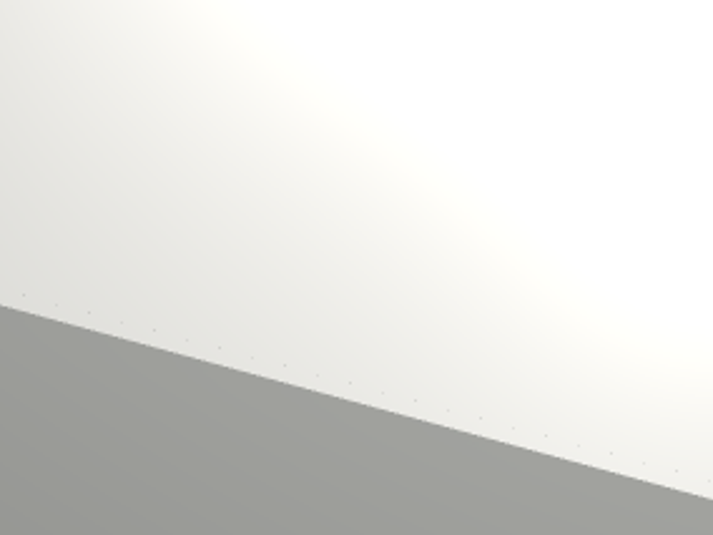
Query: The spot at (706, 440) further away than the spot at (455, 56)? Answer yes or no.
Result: no
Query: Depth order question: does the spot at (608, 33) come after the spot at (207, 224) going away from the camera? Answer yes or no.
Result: yes
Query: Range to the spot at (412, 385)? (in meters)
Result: 0.244 m
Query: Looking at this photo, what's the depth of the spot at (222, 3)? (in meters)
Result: 0.347 m
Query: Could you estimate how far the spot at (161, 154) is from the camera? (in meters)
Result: 0.300 m
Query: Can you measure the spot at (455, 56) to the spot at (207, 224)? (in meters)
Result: 0.085 m
